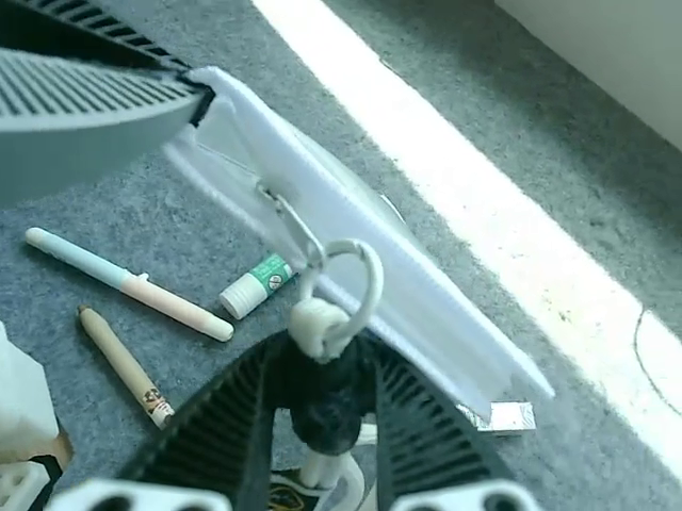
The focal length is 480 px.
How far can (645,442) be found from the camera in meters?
0.29

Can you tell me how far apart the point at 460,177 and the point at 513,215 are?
5.0 cm

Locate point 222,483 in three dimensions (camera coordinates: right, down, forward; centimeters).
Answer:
(-2.2, 3.8, 8.0)

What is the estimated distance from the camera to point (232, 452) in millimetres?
86

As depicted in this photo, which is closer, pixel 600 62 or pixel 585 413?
pixel 585 413

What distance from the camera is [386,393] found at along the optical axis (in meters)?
0.10

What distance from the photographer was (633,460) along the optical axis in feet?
0.93

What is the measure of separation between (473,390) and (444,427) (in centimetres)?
5.2

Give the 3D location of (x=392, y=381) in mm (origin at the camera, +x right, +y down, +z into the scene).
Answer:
(8, 28, 107)

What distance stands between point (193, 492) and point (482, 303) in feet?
0.89

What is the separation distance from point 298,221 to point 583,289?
11.04 inches

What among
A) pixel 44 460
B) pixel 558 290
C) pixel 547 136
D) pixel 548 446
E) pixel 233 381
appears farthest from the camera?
pixel 547 136

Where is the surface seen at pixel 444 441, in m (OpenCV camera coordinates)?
(0.017, 0.034, 0.088)

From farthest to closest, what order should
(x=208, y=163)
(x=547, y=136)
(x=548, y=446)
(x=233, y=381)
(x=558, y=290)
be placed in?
(x=547, y=136) > (x=558, y=290) > (x=548, y=446) > (x=208, y=163) > (x=233, y=381)

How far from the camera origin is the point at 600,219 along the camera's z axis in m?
0.38

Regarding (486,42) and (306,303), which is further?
(486,42)

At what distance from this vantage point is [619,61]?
445 millimetres

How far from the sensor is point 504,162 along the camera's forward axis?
39.4cm

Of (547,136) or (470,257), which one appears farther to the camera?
(547,136)

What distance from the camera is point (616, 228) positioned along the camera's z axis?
0.38 metres

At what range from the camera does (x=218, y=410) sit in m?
0.10

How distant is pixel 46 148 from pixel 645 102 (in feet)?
1.63

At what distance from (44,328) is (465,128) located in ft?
1.10
